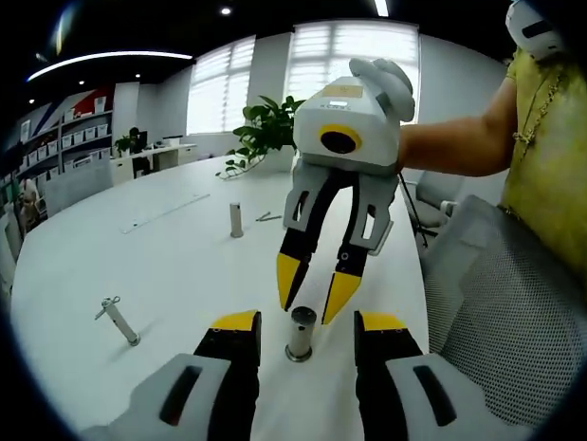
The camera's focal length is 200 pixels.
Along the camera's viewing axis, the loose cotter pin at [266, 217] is 0.446 meters out.
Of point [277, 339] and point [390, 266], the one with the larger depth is point [390, 266].
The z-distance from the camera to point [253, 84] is 2.463 meters.
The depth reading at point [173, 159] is 2.683 meters.
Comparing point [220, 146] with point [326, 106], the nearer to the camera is point [326, 106].
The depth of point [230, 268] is 0.278 meters.
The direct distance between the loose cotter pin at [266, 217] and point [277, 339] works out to 0.298 meters.
